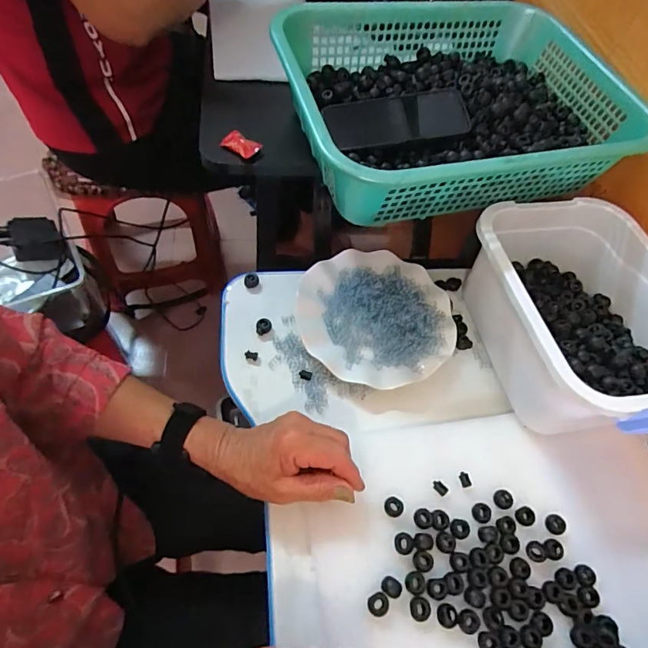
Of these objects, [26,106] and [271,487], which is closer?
[271,487]

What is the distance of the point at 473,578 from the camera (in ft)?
1.292

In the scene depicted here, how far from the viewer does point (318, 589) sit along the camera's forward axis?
391mm

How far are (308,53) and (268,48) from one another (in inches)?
12.49

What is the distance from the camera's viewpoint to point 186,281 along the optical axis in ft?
4.009

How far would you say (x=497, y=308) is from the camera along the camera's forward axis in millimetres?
508

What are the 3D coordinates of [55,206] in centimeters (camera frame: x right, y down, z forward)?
(-53.0, -23.2, 87.1)

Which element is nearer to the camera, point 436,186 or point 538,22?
point 436,186

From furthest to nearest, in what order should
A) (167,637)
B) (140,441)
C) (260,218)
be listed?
(260,218) > (167,637) > (140,441)

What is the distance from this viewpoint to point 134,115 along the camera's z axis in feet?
2.761

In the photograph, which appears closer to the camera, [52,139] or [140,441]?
[140,441]

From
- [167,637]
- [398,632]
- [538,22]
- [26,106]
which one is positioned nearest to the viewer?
[398,632]

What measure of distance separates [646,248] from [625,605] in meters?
0.353

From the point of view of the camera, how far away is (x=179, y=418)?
1.341ft

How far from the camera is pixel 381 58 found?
23.12 inches

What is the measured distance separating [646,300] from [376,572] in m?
0.408

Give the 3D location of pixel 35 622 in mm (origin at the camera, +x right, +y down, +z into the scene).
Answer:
(-226, 234, 351)

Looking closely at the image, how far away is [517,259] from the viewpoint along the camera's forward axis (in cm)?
56.5

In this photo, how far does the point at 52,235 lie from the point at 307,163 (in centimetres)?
60.2

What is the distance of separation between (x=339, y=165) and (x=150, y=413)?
0.280 metres

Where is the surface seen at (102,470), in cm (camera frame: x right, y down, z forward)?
(-25.3, 16.7, 50.9)

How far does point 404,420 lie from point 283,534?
0.167 meters

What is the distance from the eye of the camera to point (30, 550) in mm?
357
